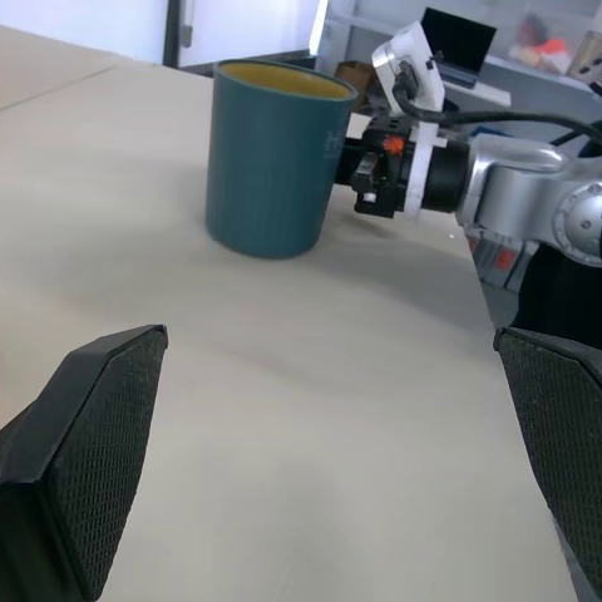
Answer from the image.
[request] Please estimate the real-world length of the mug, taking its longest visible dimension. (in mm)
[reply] 127
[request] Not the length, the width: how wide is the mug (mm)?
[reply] 76
